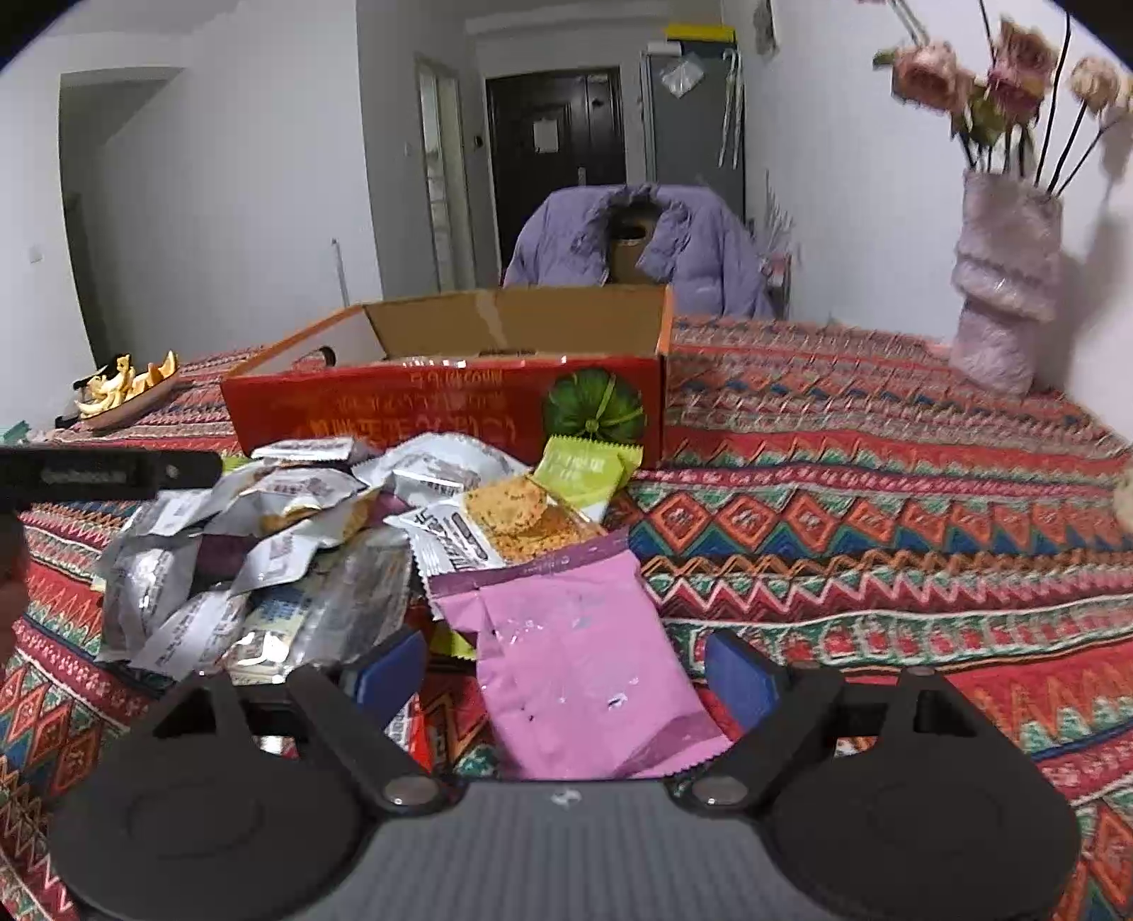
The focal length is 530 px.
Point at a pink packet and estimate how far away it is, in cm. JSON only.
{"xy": [581, 659], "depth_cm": 15.9}
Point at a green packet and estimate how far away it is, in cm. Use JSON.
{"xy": [581, 468], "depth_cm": 27.1}
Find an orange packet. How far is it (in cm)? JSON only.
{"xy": [517, 518], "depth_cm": 20.9}
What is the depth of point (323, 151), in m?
2.10
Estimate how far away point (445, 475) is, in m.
0.24
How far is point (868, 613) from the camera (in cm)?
19.3
